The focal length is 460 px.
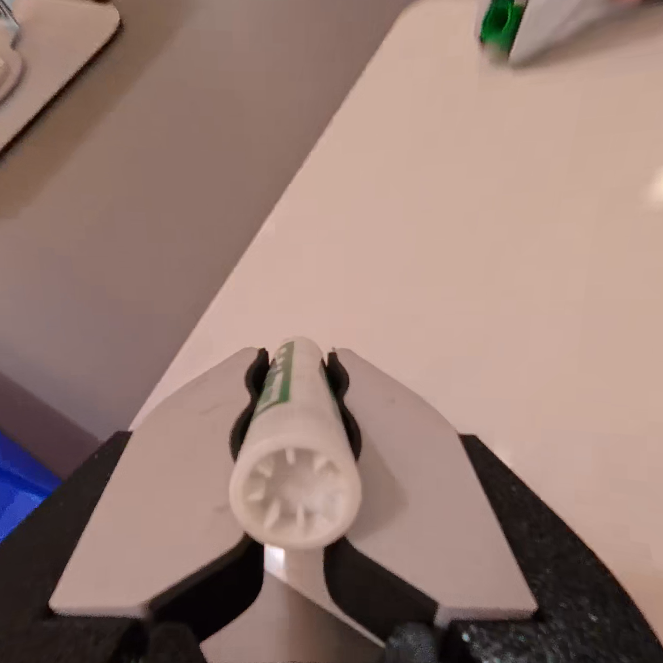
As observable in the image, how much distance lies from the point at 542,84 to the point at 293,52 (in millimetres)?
153

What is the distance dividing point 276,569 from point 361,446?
0.101m

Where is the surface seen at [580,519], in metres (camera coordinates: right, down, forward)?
(0.083, 0.064, 0.153)

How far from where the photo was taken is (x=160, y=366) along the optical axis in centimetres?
21.8

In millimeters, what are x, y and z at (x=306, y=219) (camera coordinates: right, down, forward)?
(-14, -55, 245)

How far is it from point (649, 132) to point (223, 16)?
0.290m

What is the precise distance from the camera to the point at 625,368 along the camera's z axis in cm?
17.6

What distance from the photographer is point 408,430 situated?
3.71 inches

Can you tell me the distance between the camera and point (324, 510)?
0.066m

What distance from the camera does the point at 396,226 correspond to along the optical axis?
0.230m

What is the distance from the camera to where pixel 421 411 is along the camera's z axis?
101 mm

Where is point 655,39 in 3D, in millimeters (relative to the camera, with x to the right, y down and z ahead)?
(152, -135, 253)

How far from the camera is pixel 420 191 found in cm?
23.8

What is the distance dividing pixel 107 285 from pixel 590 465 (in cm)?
24.4

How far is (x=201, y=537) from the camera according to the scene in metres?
0.067

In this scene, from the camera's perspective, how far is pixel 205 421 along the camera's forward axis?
0.305ft

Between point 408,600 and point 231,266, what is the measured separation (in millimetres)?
202
